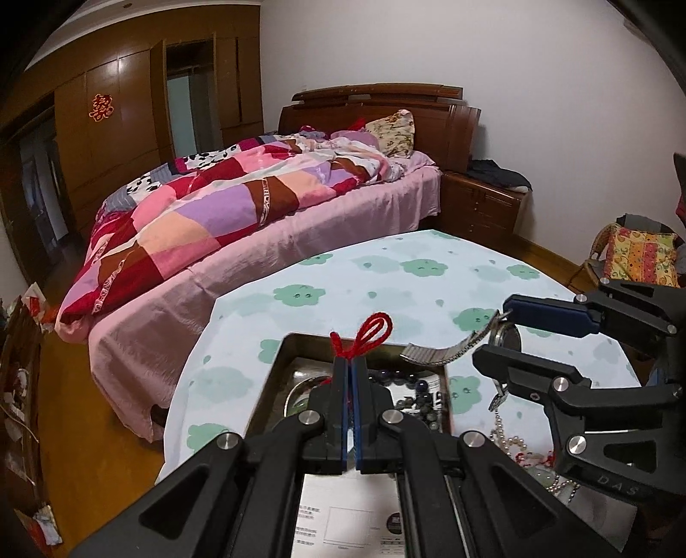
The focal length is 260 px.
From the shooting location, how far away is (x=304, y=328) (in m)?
0.297

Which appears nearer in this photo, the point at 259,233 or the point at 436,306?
the point at 436,306

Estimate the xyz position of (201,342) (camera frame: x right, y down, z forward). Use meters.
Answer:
(-0.183, 0.059, 0.295)

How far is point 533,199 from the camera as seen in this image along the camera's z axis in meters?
1.375

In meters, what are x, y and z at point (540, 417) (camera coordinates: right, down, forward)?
(0.199, 0.125, 0.195)

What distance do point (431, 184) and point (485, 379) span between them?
4.661ft

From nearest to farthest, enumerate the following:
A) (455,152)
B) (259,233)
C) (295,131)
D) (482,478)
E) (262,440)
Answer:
1. (482,478)
2. (262,440)
3. (259,233)
4. (455,152)
5. (295,131)

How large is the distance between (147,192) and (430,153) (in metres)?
1.741

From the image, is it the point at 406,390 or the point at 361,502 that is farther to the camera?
the point at 406,390

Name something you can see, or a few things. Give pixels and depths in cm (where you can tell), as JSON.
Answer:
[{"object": "table", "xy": [429, 266], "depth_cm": 38.6}, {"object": "tin", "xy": [275, 369], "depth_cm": 21.4}, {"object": "red cord", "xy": [372, 333]}]

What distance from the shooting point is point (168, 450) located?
0.194m

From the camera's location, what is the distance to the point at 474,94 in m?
1.245

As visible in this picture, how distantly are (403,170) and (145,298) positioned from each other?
4.375 ft

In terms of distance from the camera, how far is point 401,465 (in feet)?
0.212

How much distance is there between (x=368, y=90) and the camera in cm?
162.0

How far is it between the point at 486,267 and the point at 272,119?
3383 mm

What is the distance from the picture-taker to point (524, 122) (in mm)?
1132

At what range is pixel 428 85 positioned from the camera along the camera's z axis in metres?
1.333
